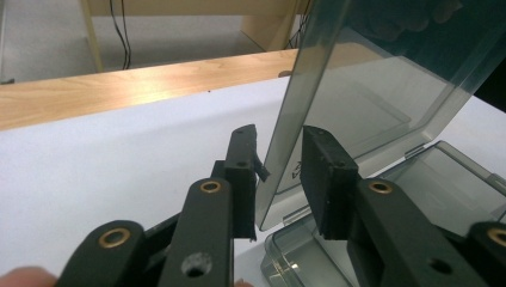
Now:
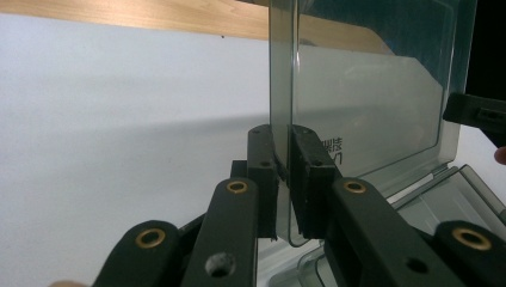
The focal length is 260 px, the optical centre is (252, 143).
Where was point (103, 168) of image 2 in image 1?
[129, 205]
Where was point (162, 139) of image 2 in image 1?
[169, 177]
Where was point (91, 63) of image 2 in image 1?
[114, 137]
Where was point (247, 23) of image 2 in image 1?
[233, 73]
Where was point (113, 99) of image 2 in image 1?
[131, 158]
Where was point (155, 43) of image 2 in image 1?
[157, 111]
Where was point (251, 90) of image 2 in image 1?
[236, 126]
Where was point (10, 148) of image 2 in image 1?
[70, 204]
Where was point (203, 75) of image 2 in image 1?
[196, 125]
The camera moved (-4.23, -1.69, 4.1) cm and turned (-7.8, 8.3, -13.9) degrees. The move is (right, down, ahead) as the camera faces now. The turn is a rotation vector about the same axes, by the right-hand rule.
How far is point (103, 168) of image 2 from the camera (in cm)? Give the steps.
Match in image 1: (129, 205)
Lens distortion: small
Corrected for the turn = (129, 205) rotated by (7.8, -8.3, 13.9) degrees = (74, 135)
Shift in y = 135 - 168 = -33 px
Pixels from centre = 135 - 143 = -8 px
Depth = (focal length × move down - pixels from centre × move ahead) / shift = (260 × (-1.69) - (-8) × 4.1) / (-33) = (-439.4 - (-32.8)) / (-33) = -406.6 / (-33) = 12.3 cm
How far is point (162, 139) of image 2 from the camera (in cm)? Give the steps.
Match in image 1: (169, 177)
Lens distortion: small
Corrected for the turn = (169, 177) rotated by (7.8, -8.3, 13.9) degrees = (124, 116)
Shift in x = 124 - 162 = -38 px
Pixels from centre = 124 - 252 = -128 px
Depth = (focal length × move right - pixels from centre × move ahead) / shift = (260 × (-4.23) - (-128) × 4.1) / (-38) = (-1099.8 - (-524.8)) / (-38) = -575 / (-38) = 15.1 cm
